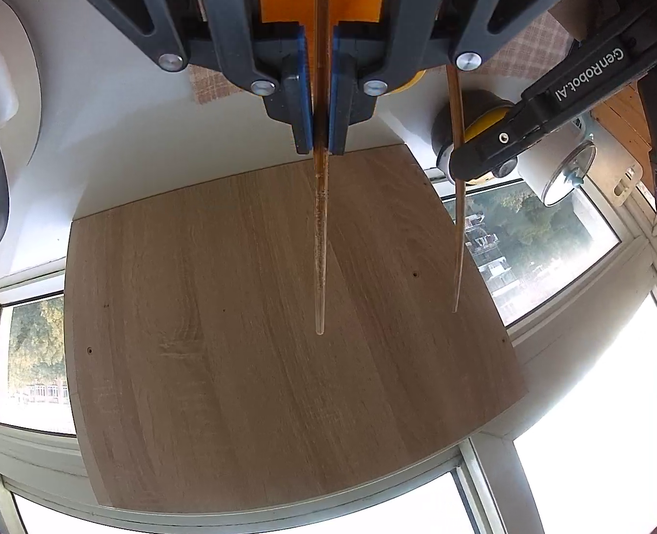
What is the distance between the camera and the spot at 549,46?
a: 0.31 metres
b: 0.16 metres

a

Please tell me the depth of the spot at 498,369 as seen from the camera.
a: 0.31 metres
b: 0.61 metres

a

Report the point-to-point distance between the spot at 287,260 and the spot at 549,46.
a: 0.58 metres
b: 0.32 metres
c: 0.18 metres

a

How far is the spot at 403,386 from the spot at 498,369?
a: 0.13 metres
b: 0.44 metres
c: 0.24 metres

a

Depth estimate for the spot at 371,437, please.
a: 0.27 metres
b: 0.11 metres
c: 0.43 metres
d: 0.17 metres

a

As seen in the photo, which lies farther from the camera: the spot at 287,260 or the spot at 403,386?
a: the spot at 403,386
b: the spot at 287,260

b

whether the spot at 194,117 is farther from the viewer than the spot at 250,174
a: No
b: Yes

a

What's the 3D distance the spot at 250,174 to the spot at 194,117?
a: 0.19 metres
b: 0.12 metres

b

